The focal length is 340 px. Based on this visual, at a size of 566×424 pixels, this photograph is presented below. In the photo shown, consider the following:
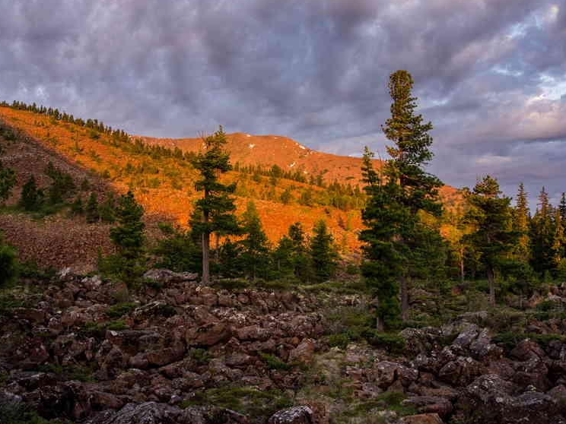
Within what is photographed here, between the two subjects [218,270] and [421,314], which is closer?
[421,314]

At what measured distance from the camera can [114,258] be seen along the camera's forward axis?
27612 mm

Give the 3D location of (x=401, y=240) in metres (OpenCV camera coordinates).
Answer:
(7.90, 1.90, 22.20)

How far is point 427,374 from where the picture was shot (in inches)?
491

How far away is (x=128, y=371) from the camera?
41.6ft

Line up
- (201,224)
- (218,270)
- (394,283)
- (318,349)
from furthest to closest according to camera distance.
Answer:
(218,270), (201,224), (394,283), (318,349)

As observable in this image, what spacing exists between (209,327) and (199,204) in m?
15.1

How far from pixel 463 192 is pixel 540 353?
21.0 metres

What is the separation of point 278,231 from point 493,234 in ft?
150

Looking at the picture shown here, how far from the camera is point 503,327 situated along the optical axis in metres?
18.8

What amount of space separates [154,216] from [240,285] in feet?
132

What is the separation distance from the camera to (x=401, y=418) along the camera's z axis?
936 cm

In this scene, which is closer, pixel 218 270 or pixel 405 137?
pixel 405 137

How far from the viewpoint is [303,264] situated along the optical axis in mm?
49011

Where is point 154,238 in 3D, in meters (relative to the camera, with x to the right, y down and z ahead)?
(-19.13, 3.92, 52.57)

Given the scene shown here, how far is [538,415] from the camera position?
8017 millimetres

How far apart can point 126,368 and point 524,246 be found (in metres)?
59.7

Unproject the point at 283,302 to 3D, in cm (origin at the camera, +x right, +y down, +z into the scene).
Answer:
(10, 758, 2887)

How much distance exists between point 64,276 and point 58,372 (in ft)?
59.5

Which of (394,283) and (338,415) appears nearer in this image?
(338,415)

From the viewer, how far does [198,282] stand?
3007 centimetres

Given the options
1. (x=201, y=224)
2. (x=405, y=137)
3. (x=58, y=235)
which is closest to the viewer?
(x=405, y=137)

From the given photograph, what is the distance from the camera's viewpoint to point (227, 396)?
11.1 meters
